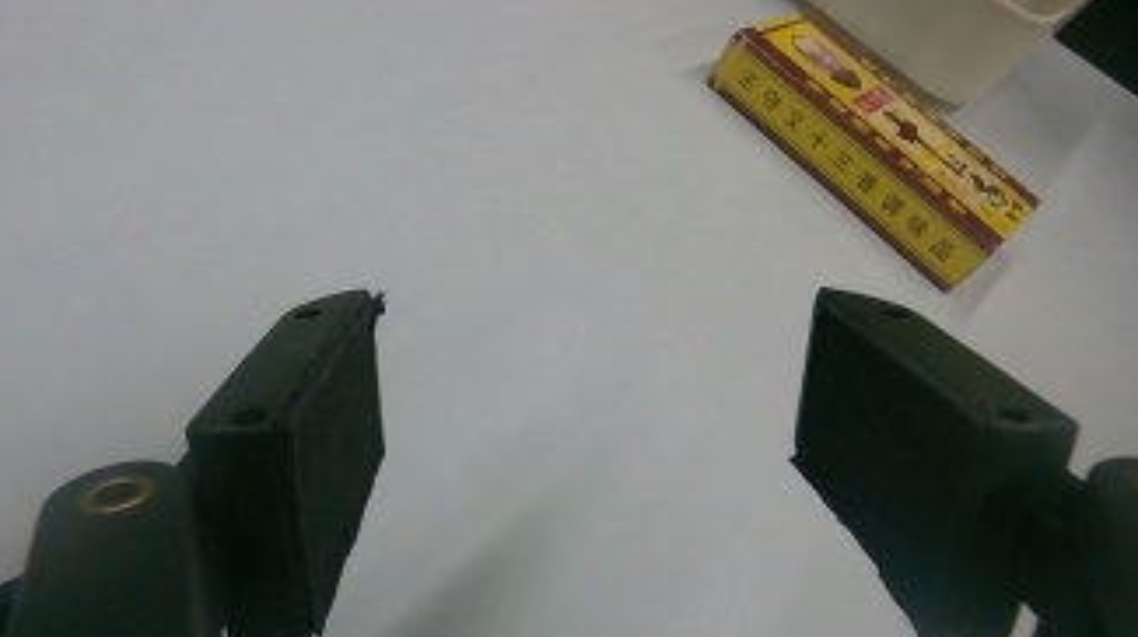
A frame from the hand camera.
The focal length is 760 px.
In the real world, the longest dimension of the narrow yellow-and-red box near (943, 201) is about 11.8 cm.
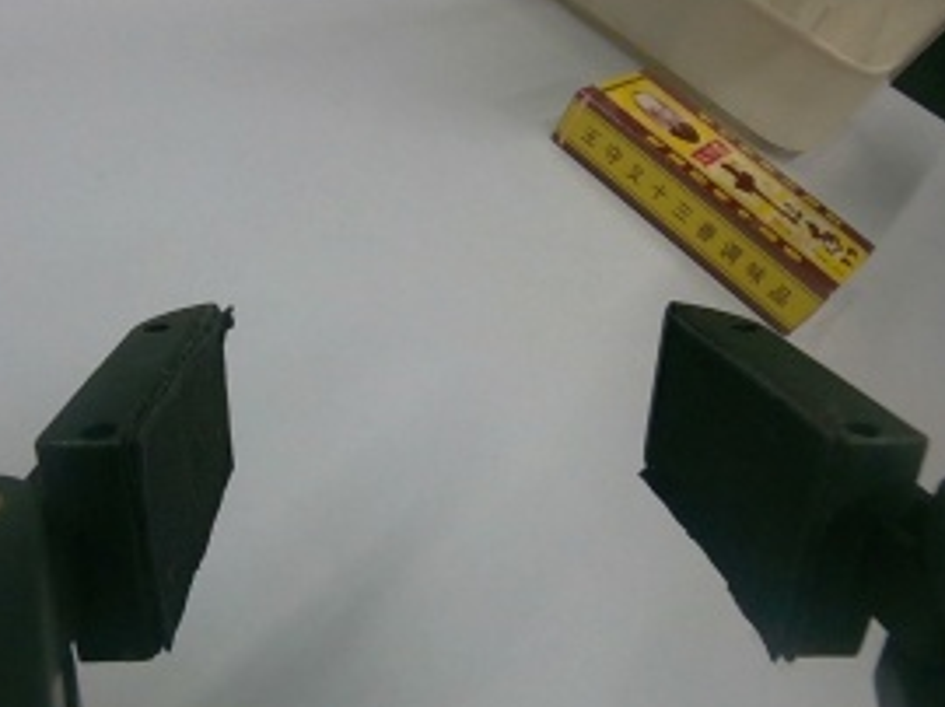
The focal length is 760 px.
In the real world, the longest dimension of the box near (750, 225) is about 11.6 cm.
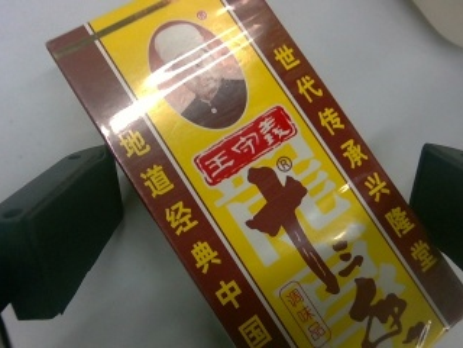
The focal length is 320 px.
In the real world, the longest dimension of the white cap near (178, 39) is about 1.3 cm.
